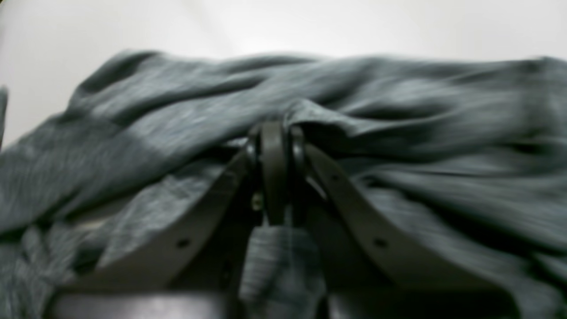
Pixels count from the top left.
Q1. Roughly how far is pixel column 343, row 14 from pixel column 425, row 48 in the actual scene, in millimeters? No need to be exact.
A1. 67 mm

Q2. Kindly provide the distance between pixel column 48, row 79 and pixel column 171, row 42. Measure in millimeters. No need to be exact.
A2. 126 mm

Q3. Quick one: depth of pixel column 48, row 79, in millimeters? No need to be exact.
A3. 224 mm

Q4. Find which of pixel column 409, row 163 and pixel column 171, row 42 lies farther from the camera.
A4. Pixel column 171, row 42

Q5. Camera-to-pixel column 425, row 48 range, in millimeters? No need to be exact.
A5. 169 mm

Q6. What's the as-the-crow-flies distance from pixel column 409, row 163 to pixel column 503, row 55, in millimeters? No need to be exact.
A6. 102 mm

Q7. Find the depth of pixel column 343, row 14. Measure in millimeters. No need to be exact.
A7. 189 mm

